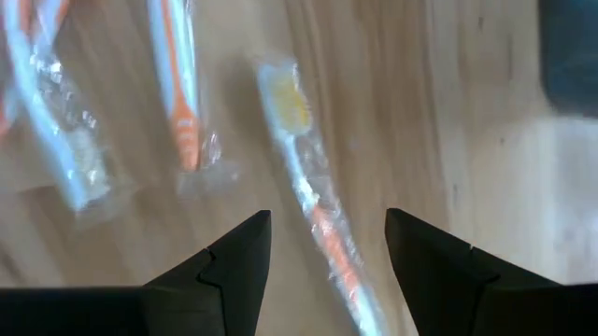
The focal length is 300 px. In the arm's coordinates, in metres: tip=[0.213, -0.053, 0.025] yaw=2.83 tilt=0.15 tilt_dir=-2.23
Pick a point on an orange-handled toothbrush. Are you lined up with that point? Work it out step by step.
Orange-handled toothbrush: at (304, 177)
Spot straight below the gripper: (322, 189)
Error right in the image ≈ -0.009 m
Error up in the image ≈ 0.006 m
Image right, in the arm's axes = (cos(yaw), sin(yaw)) = (cos(2.83), sin(2.83)) = (-0.952, 0.307)
Image up, in the arm's axes = (-sin(yaw), cos(yaw)) = (-0.307, -0.952)
Move = error right · image right + error up · image up = -0.009 · (-0.952, 0.307) + 0.006 · (-0.307, -0.952) = (0.007, -0.008) m
Target = tip + move = (0.213, -0.053) + (0.007, -0.008) = (0.220, -0.061) m
Distance to move = √(0.007² + (-0.008)²) = 0.011 m
Lined up (within 0.02 m)? 0.011 < 0.02, so yes
